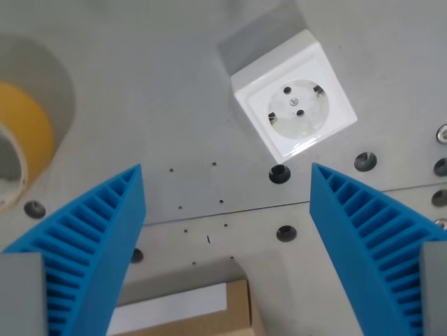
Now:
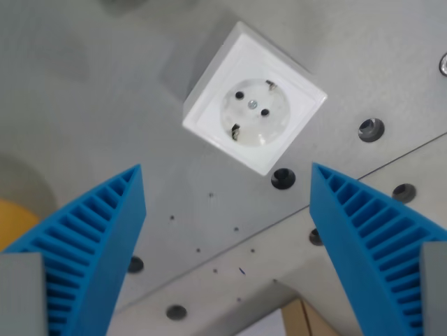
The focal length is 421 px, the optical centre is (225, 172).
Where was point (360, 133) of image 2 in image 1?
[355, 161]
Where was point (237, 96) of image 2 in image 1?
[285, 90]
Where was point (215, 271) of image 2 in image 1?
[185, 231]
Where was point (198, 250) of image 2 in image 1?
[180, 207]
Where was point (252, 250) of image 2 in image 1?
[225, 225]
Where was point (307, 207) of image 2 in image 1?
[287, 205]
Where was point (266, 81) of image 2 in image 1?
[316, 88]
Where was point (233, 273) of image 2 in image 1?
[200, 238]
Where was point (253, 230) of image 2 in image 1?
[234, 208]
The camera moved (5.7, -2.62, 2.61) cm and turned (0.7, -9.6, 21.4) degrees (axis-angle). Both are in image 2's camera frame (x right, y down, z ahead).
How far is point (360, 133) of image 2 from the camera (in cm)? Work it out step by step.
In image 1: (355, 161)
Lens distortion: small
With the camera's turn undone = (355, 161) rotated by (-0.7, 9.6, -21.4) degrees = (422, 102)
Parallax in x = 422 - 360 = 62 px
Pixels from centre = 422 - 225 = 197 px
Depth = (focal length * move right - pixels from centre * move ahead) / parallax = (421 * 5.7 - 197 * 2.61) / 62 = (2399.7 - 514.17) / 62 = 1885.53 / 62 = 30.4 cm
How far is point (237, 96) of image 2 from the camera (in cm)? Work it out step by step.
In image 1: (285, 90)
Lens distortion: small
With the camera's turn undone = (285, 90) rotated by (-0.7, 9.6, -21.4) degrees = (323, 63)
Parallax in x = 323 - 237 = 86 px
Pixels from centre = 323 - 225 = 98 px
Depth = (focal length * move right - pixels from centre * move ahead) / parallax = (421 * 5.7 - 98 * 2.61) / 86 = (2399.7 - 255.78) / 86 = 2143.92 / 86 = 24.9 cm
